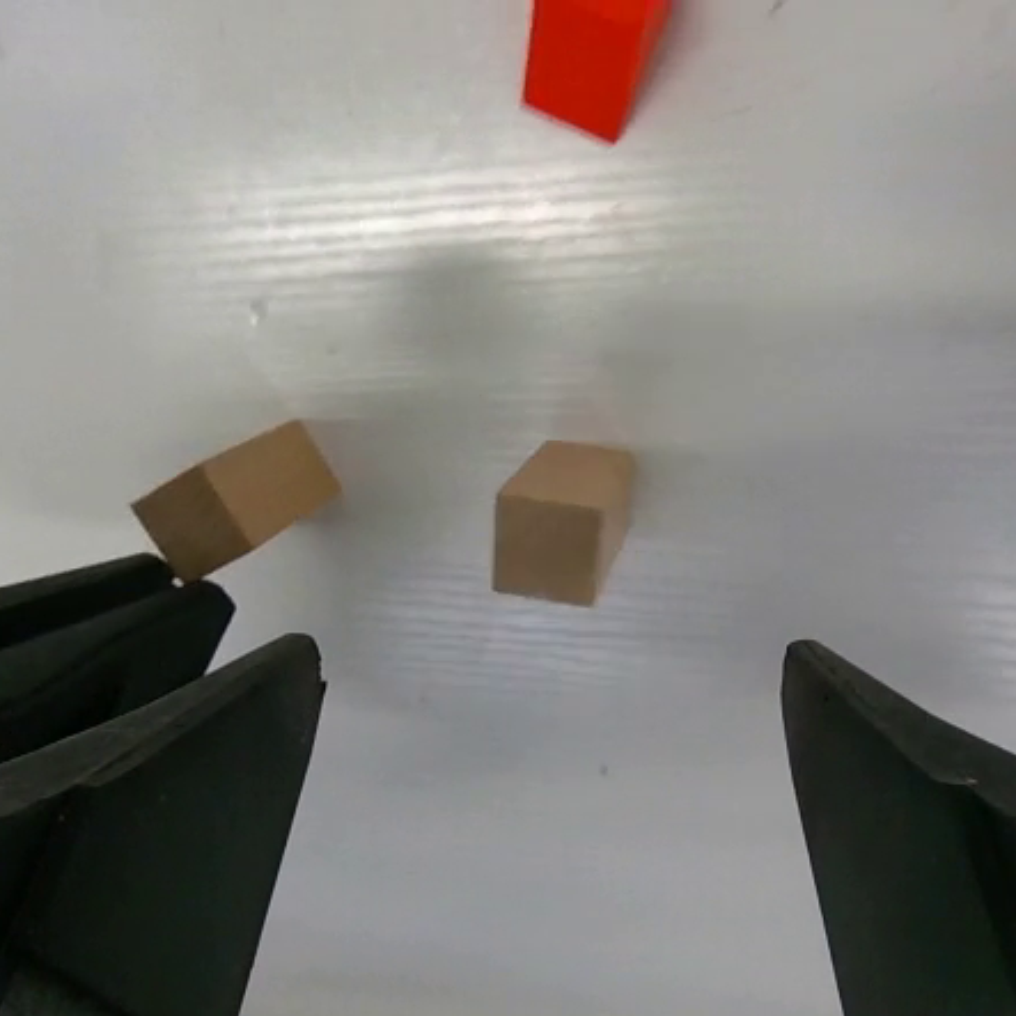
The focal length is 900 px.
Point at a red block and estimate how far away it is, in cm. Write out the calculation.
Pixel: (597, 58)
Opposite edges: (525, 60), (648, 72)
Size in the image = √((648 - 525)² + (72 - 60)²) = 124 px
True size ≈ 2.8 cm
Depth = focal length · true size / size in the image = 900 · 2.8 / 124 = 20.3 cm
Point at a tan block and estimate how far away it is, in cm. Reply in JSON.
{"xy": [563, 524], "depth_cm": 19.8}
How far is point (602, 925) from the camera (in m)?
0.30
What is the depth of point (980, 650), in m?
0.24
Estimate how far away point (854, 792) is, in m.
0.11
